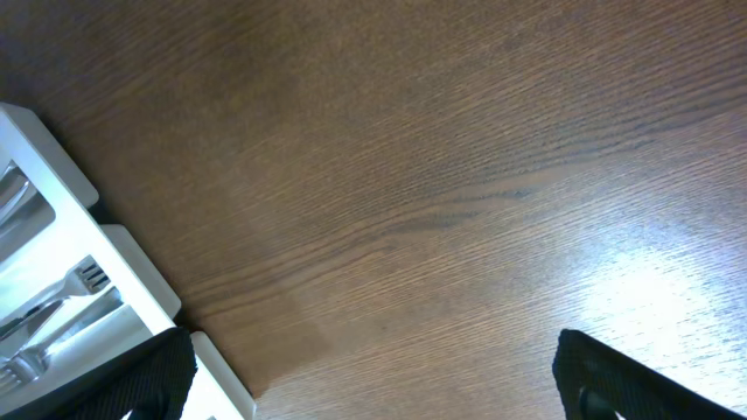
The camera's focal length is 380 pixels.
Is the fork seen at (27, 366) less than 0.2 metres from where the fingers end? no
